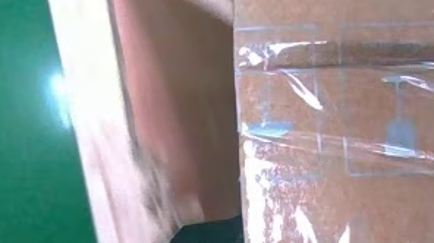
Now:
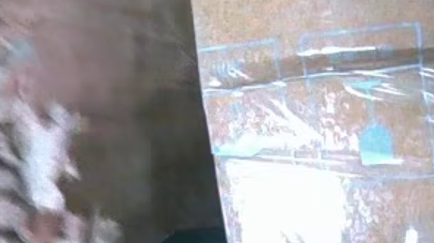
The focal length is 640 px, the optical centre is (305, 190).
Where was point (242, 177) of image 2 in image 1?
moved
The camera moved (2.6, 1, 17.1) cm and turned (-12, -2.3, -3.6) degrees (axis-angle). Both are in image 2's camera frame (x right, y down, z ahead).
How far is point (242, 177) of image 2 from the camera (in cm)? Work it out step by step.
Same point in image 1: it moved, so can't triangulate
Depth by eye ≈ 13.1 cm
